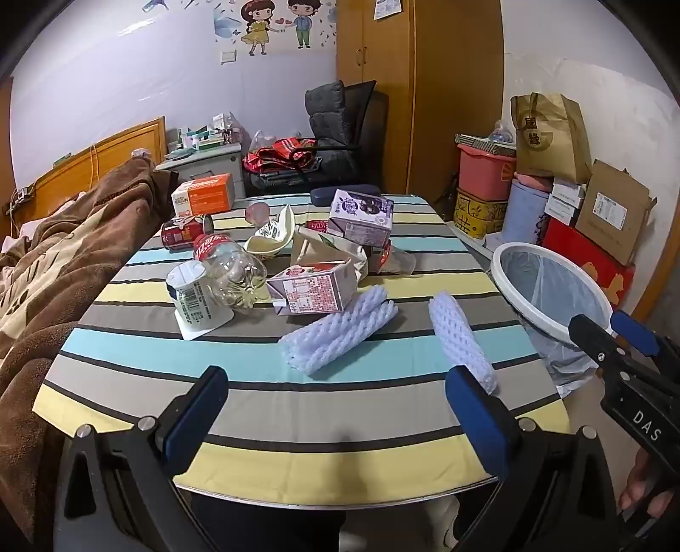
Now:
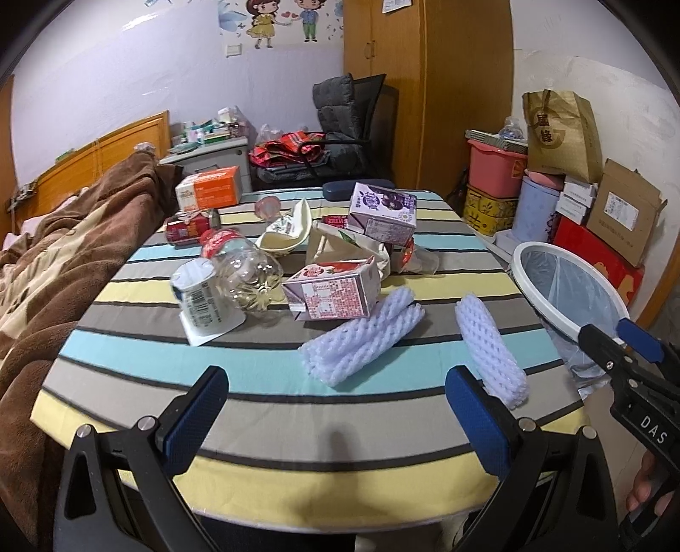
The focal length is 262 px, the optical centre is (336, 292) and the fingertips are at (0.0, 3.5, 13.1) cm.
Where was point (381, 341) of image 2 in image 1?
[354, 334]
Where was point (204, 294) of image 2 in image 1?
[195, 292]
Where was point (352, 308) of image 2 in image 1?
[328, 303]
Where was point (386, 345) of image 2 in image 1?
[359, 338]
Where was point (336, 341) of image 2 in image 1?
[312, 333]
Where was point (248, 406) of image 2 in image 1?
[232, 393]
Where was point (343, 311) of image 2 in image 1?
[319, 305]
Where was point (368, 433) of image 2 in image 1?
[343, 418]
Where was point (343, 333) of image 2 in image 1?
[318, 326]
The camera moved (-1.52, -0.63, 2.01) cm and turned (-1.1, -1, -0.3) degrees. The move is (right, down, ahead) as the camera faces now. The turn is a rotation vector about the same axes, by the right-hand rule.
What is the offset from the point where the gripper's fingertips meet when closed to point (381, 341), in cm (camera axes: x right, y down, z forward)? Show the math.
Same point in image 1: (354, 334)
Lens distortion: small
With the camera's turn undone = (354, 334) rotated by (1.1, 1, 0.3) degrees = (358, 329)
Disparity in x = 358 - 381 = -23 px
Pixels from centre = 358 - 336 = 22 px
Depth = (focal length * move right - pixels from centre * move ahead) / disparity = (262 * (-1.52) - 22 * 2.01) / (-23) = (-398.24 - 44.22) / (-23) = -442.46 / (-23) = 19.2 cm
Right of the camera = (x - centre x) * depth / focal length = (381 - 336) * 19.2 / 262 = 3.3 cm
Down from the camera = (y - centre y) * depth / focal length = (341 - 292) * 19.2 / 262 = 3.6 cm
Offset = (right, down, depth) - fingertips = (3.3, 3.6, 19.2) - (0.0, 3.5, 13.1) = (3.3, 0.1, 6.1) cm
Would closing now pinch that exact spot? no
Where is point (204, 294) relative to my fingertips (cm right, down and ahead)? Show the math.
Same point in image 1: (195, 292)
Lens distortion: too large to triangulate
Estimated depth ≈ 19.6 cm
Right of the camera ≈ -10.8 cm
Down from the camera ≈ 0.2 cm
Offset = (right, down, depth) - fingertips = (-10.8, 0.2, 19.6) - (0.0, 3.5, 13.1) = (-10.8, -3.3, 6.5) cm
Would closing now pinch that exact spot? no
